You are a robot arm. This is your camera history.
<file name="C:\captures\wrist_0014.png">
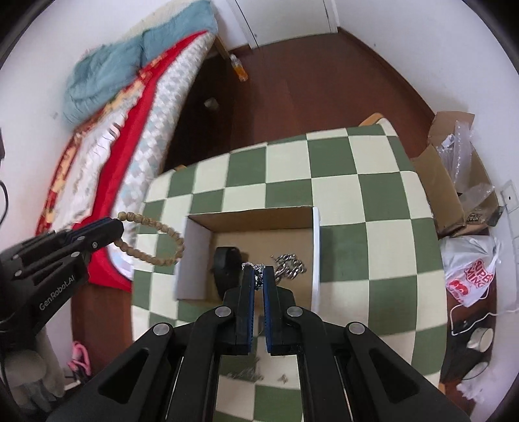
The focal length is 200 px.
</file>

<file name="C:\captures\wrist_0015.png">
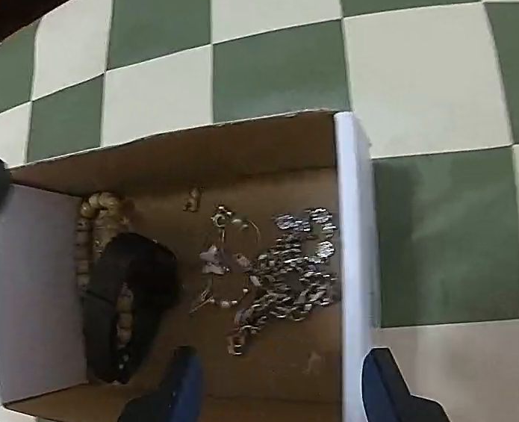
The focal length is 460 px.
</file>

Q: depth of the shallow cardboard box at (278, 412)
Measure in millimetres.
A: about 188 mm
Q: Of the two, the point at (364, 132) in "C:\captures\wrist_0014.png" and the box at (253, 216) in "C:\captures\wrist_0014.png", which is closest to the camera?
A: the box at (253, 216) in "C:\captures\wrist_0014.png"
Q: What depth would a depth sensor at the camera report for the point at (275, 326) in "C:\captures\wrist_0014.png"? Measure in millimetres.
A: about 70 mm
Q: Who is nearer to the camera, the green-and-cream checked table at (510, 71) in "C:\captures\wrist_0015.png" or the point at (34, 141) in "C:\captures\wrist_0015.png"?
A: the green-and-cream checked table at (510, 71) in "C:\captures\wrist_0015.png"
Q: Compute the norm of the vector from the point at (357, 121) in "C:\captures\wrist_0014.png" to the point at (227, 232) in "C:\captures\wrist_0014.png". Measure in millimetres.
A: about 866 mm
